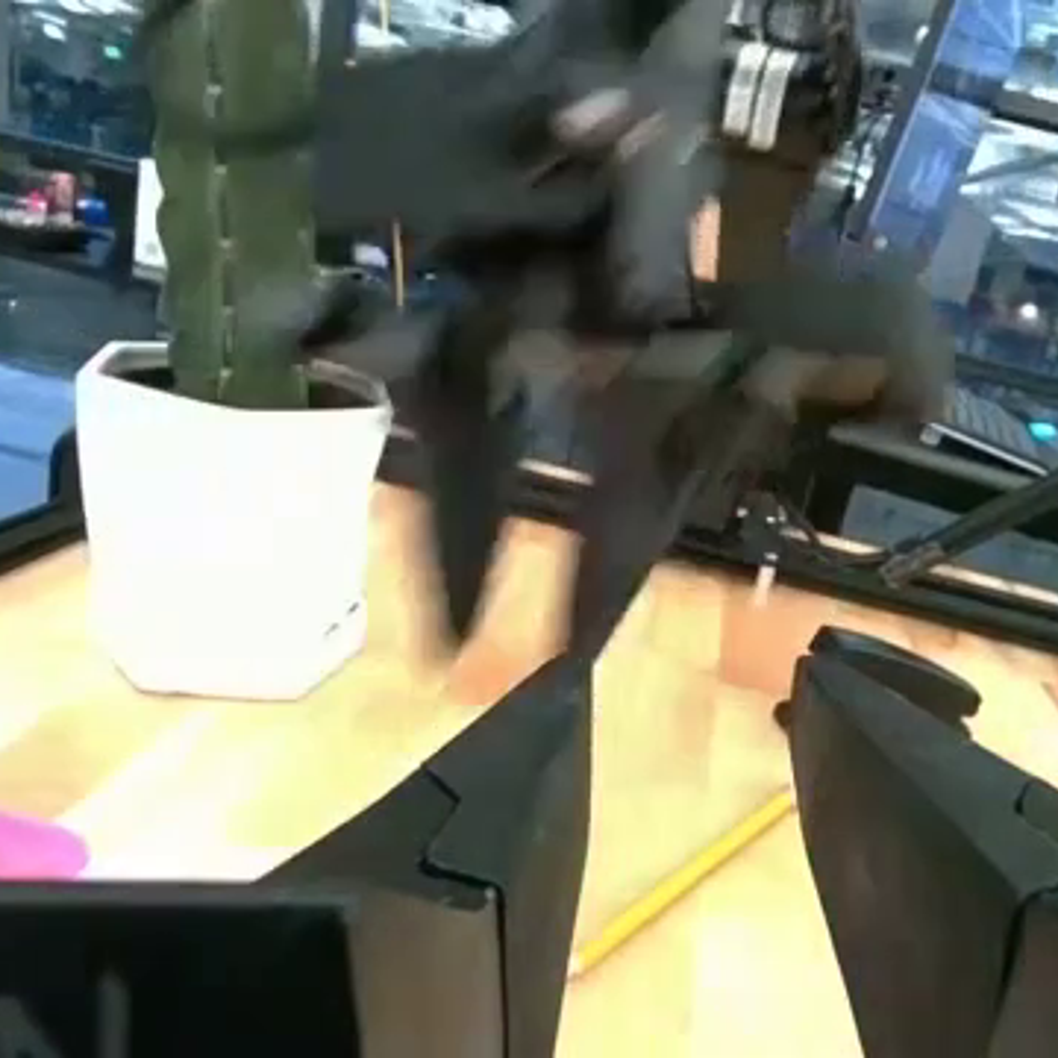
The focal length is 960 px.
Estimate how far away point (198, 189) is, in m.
0.394
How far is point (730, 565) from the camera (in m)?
0.776
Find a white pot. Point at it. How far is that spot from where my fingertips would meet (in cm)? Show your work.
Where the fingertips would meet: pixel (700, 705), depth ≈ 11.0 cm
White pot: pixel (227, 495), depth ≈ 39.1 cm
Ahead = object depth − fingertip depth = 39.1 − 11.0 = 28.1 cm
Right of the fingertips ≈ -16.8 cm
Down from the fingertips ≈ -3.7 cm
Distance = √(ahead² + right² + down²) = √(28.1² + (-16.8)² + (-3.7)²) = 32.9 cm
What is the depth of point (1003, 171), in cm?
324.0
